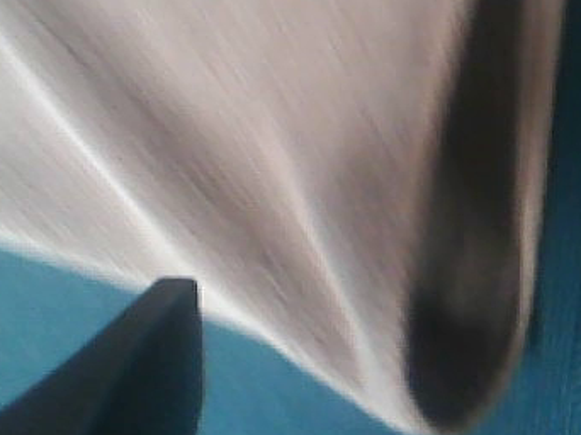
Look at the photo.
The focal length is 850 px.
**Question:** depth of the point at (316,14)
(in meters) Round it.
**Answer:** 0.14 m.

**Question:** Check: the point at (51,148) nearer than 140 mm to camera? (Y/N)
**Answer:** N.

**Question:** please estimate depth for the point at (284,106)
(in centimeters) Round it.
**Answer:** 15 cm.

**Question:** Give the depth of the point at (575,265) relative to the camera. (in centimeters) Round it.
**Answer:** 13 cm.

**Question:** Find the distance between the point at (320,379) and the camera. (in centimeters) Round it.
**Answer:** 17 cm.

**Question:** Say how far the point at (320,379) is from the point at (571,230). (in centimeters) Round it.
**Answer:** 6 cm.

